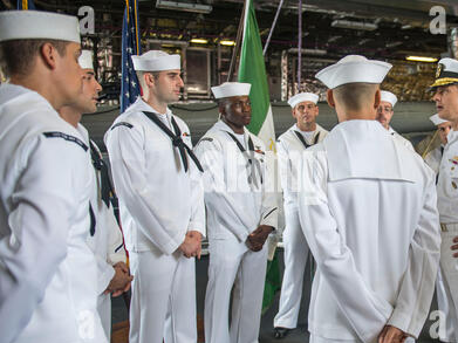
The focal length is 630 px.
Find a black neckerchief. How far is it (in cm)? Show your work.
Position in the image: (103, 175)
Edges: (90, 139), (109, 206)
Size in the image = √((109 − 90)² + (206 − 139)²) = 70 px
Real size ≈ 29.3 cm
Depth = focal length × real size ÷ size in the image = 630 × 29.3 ÷ 70 = 263.7 cm
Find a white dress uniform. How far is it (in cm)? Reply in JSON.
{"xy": [367, 226], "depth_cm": 223.4}
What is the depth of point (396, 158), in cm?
223.8
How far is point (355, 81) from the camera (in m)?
2.210
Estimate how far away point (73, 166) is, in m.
1.748
